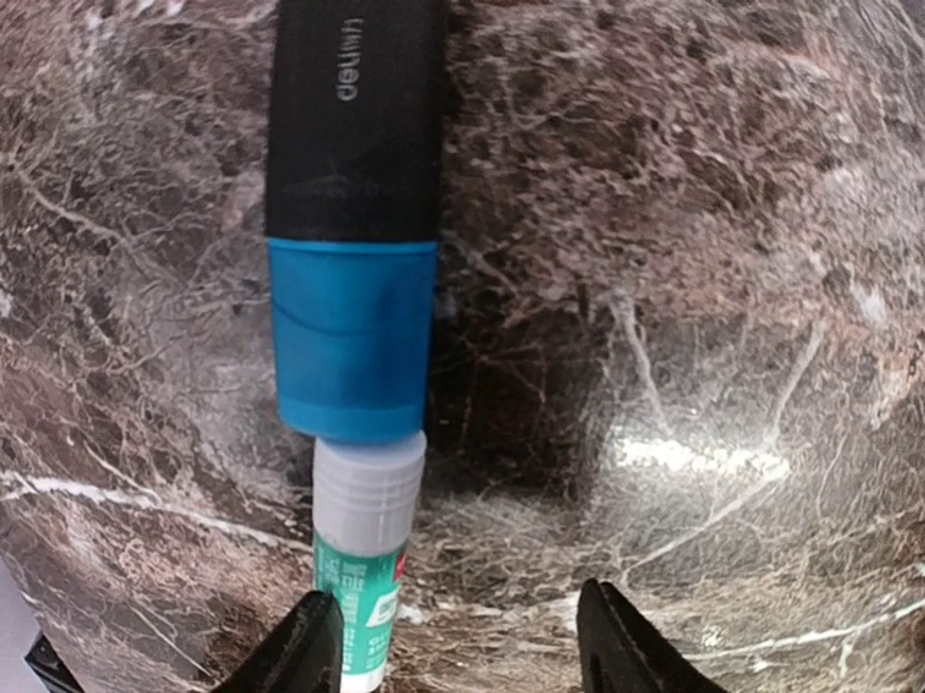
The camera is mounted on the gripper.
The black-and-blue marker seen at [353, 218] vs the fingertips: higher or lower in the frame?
The black-and-blue marker seen at [353, 218] is higher in the frame.
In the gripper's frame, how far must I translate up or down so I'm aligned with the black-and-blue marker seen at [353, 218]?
It's 7.6 cm up.
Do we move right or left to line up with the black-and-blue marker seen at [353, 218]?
My answer: left.
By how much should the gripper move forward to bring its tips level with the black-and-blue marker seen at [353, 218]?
Still 0.5 cm.
